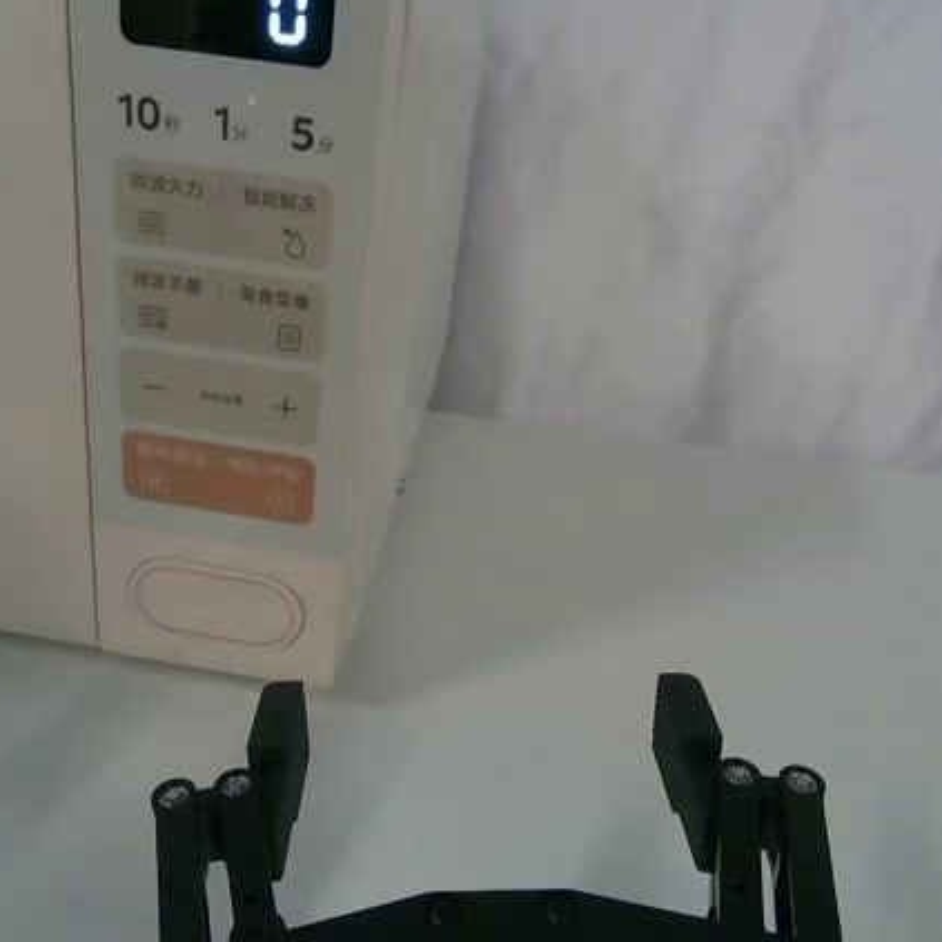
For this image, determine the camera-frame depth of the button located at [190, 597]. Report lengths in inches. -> Measured from the camera, the button located at [190, 597] is 11.0 in away.
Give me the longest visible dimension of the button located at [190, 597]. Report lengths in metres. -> Lengthwise, the button located at [190, 597] comes in at around 0.055 m.
